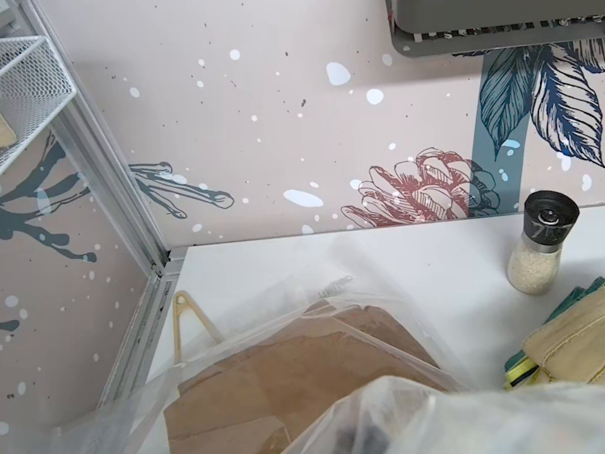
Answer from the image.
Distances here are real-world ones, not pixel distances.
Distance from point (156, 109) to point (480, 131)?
Approx. 47.5 centimetres
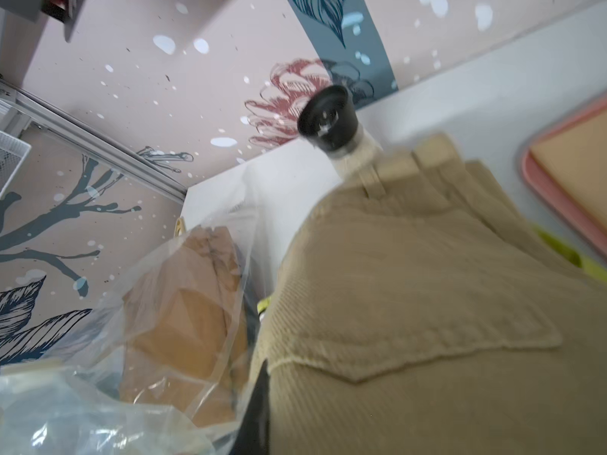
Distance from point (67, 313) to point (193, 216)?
Approx. 33.0 centimetres
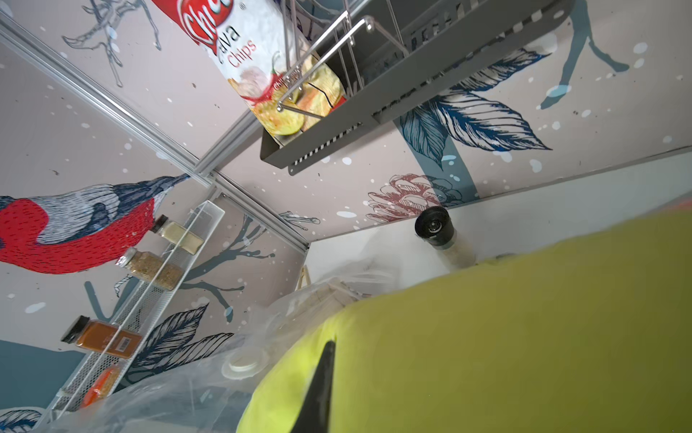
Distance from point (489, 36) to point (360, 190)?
Approx. 47.4 centimetres
